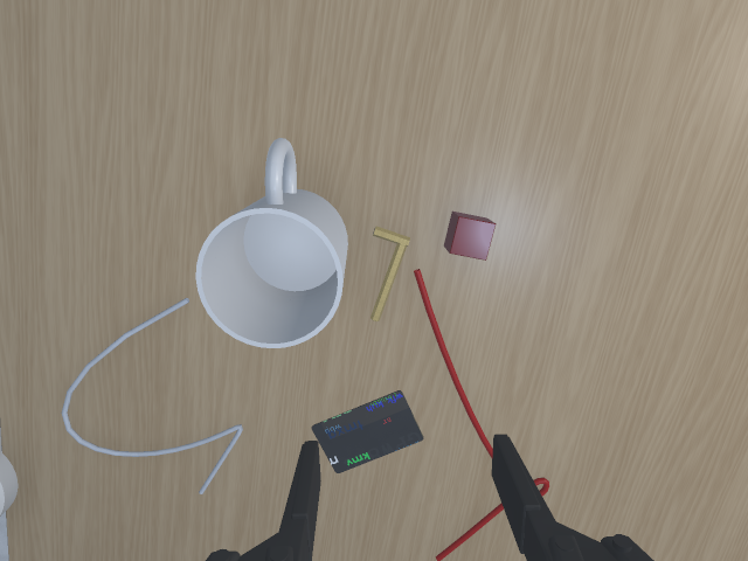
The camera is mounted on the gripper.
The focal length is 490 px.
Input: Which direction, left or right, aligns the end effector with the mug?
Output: left
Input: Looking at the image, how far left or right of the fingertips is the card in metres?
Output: left by 0.011
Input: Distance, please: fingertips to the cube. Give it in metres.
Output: 0.210
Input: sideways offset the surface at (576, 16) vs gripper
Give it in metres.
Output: right by 0.135
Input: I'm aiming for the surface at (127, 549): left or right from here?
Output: left
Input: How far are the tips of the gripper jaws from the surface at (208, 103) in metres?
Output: 0.290
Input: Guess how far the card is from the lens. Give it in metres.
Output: 0.429
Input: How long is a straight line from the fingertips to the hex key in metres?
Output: 0.217
